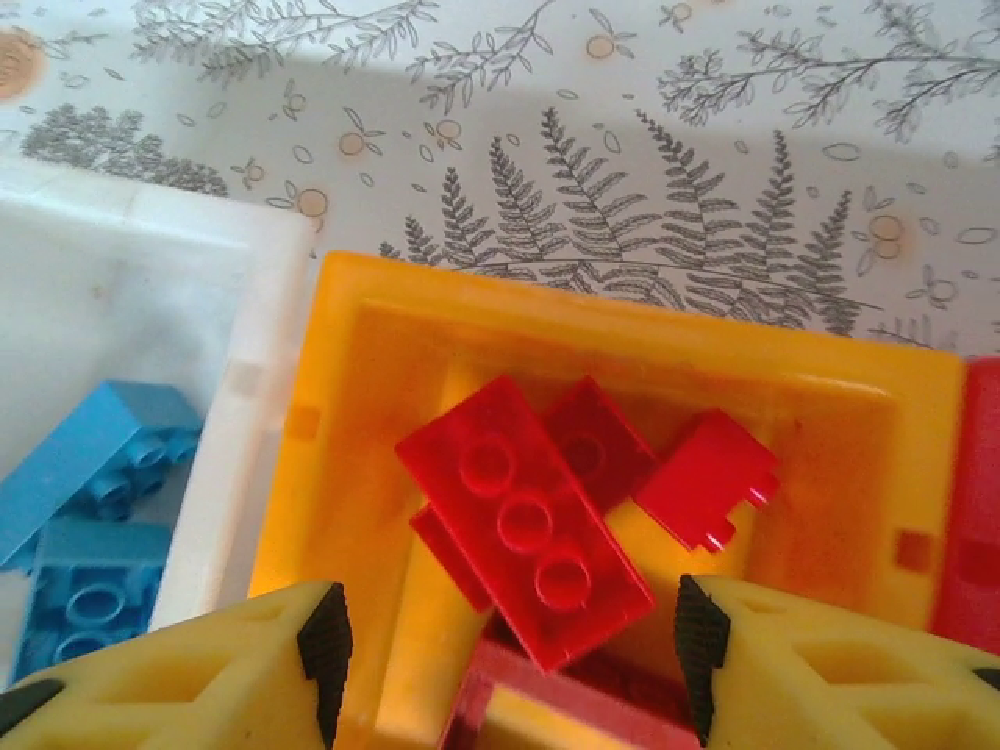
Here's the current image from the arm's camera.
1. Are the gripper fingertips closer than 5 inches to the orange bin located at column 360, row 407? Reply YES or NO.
YES.
